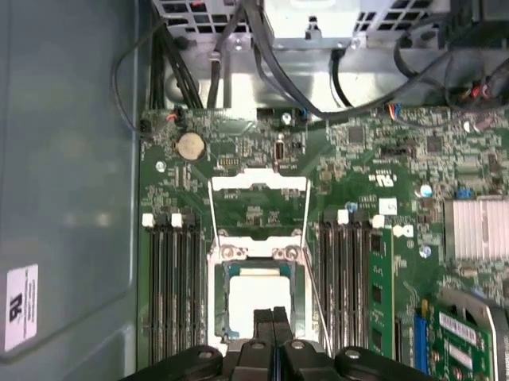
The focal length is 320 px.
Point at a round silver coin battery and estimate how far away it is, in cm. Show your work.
Position in the image: (189, 143)
Edge pixels: (182, 134), (199, 159)
Size in pixels = √((199 - 182)² + (159 - 134)²) = 30 px
True size ≈ 2.3 cm
Distance = focal length × true size / size in pixels = 320 × 2.3 / 30 = 24.5 cm
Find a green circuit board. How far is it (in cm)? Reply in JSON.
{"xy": [358, 159], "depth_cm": 23.4}
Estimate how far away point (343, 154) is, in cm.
23.4
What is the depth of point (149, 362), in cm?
22.7
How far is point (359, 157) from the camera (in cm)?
23.4
